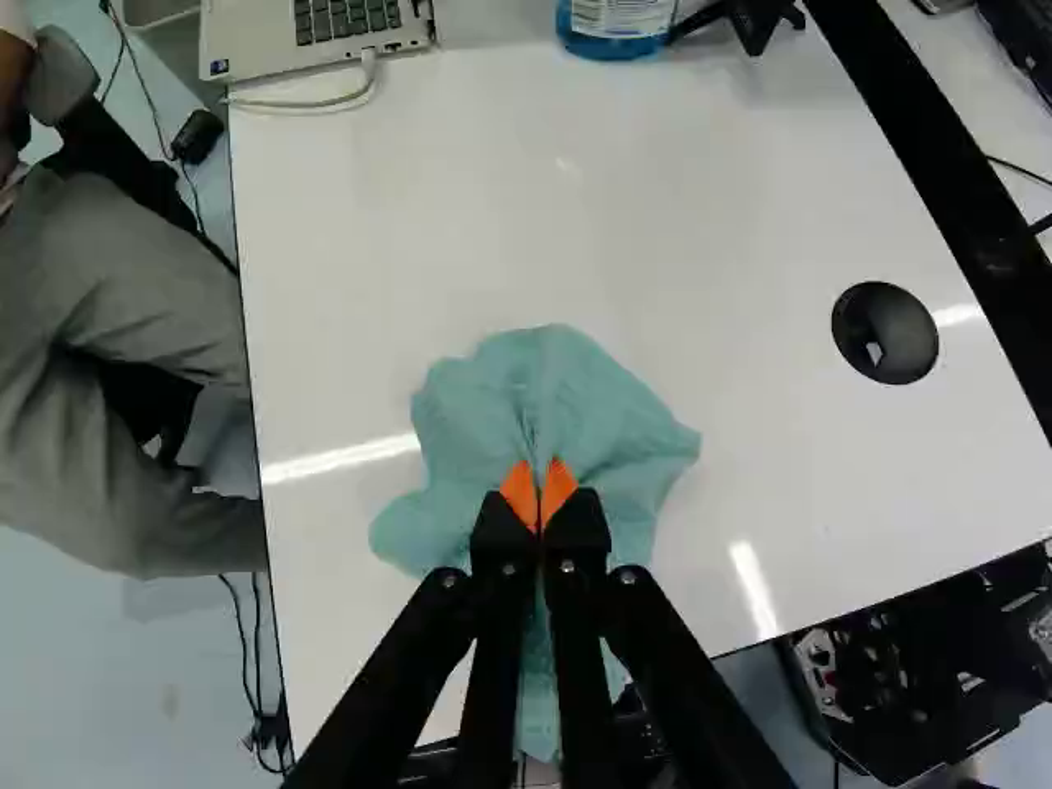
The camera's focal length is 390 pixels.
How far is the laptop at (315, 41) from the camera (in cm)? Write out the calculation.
True size ≈ 22.0 cm
Edge pixels: (201, 41), (431, 41)
Size in the image = 431 - 201 = 230 px
Distance = focal length · true size / size in the image = 390 · 22.0 / 230 = 37.3 cm
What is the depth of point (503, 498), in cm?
14.6
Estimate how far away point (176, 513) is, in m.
0.536
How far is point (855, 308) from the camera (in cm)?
31.8
